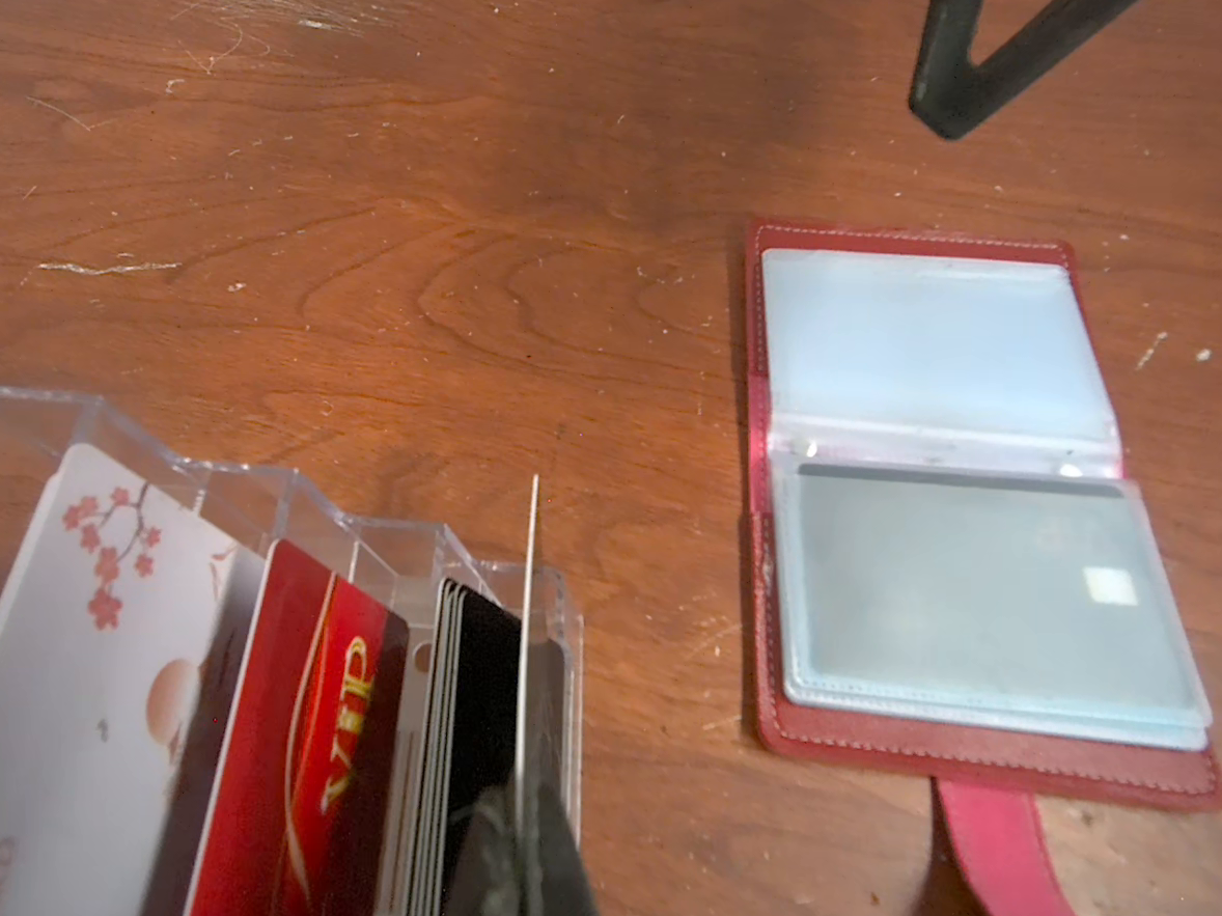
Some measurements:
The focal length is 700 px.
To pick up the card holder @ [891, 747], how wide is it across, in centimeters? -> around 10.3 centimeters
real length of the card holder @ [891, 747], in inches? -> around 6.2 inches
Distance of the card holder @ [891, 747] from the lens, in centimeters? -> around 16.5 centimeters
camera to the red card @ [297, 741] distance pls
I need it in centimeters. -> around 11.9 centimeters
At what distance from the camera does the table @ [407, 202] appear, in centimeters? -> around 26.2 centimeters
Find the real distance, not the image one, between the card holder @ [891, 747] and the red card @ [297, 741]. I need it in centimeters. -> around 13.5 centimeters
